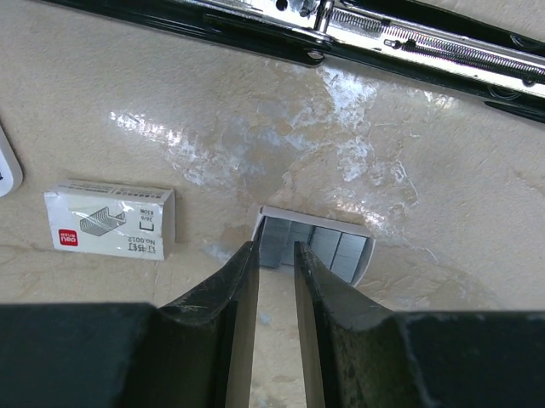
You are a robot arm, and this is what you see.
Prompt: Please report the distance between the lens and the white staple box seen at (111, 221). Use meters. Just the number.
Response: 0.154

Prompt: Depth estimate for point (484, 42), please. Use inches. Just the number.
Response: 4.9

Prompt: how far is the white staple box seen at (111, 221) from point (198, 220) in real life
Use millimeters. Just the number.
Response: 40

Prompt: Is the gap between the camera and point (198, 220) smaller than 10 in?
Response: yes

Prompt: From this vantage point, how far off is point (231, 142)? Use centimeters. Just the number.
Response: 15.7

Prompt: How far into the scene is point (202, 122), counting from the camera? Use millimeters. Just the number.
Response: 154

